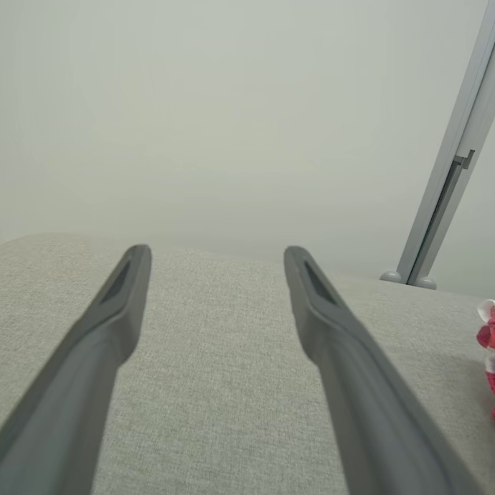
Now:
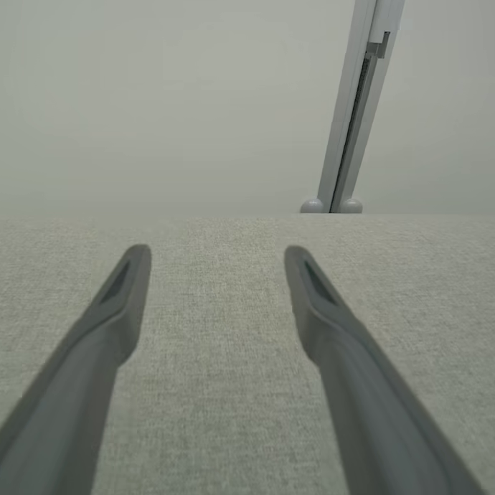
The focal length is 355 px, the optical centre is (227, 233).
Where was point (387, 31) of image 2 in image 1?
[472, 150]
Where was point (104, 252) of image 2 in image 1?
[259, 281]
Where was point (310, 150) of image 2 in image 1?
[396, 231]
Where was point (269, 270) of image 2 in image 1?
[364, 311]
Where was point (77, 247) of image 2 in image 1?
[242, 275]
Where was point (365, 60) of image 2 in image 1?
[452, 167]
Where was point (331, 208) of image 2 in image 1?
[407, 281]
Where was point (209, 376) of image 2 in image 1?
hidden
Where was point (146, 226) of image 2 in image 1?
[281, 270]
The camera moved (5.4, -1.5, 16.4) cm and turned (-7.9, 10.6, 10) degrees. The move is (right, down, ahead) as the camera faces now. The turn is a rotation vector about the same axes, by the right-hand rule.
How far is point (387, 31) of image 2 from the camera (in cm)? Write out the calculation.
In image 1: (472, 150)
Lens distortion: too large to triangulate
Depth: about 49.9 cm
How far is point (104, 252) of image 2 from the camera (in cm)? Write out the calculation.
In image 1: (259, 281)
Lens distortion: small
Corrected for the turn = (259, 281) rotated by (7.9, -10.6, -10) degrees = (197, 231)
Shift in x = 197 - 104 = 93 px
Pixels from centre = 197 - 227 = -30 px
Depth = (focal length * move right - pixels from centre * move ahead) / shift = (355 * 5.4 - (-30) * 16.4) / 93 = (1917 - (-492)) / 93 = 2409 / 93 = 25.9 cm
